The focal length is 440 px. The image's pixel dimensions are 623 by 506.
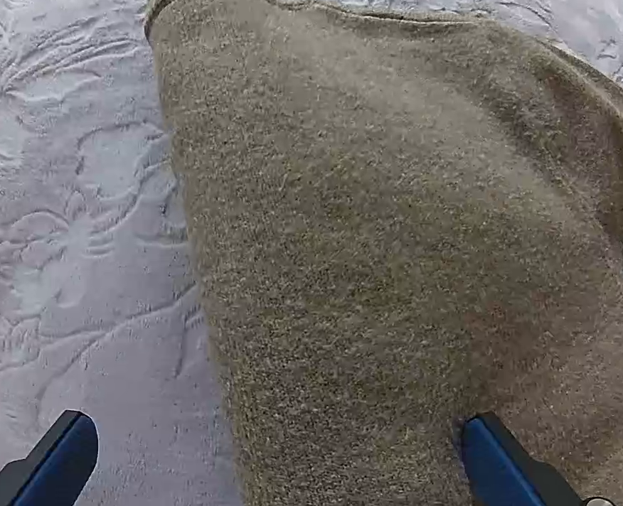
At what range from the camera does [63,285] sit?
13.9 cm

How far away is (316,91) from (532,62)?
11.0 centimetres

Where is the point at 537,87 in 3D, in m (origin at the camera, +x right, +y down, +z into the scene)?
(0.101, -0.075, 0.166)

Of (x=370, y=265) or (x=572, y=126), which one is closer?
(x=370, y=265)

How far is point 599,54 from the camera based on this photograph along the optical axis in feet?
0.765

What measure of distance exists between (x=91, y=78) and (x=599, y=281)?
8.95 inches

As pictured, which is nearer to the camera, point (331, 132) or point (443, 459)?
point (443, 459)

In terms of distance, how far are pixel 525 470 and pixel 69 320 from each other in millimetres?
146

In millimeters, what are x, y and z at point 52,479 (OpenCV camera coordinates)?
(-57, 49, 75)

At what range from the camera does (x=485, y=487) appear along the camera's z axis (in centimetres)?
9.3

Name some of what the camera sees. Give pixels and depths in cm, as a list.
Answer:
- brown knit sweater [402, 244]: 12.5 cm

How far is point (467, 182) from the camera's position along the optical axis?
0.453 ft

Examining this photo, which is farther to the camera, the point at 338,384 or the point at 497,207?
the point at 497,207

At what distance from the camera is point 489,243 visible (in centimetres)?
13.2

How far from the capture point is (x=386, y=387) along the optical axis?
0.110 m

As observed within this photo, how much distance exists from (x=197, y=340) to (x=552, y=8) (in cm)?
31.4

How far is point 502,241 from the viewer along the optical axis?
0.133m

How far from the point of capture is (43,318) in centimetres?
13.4
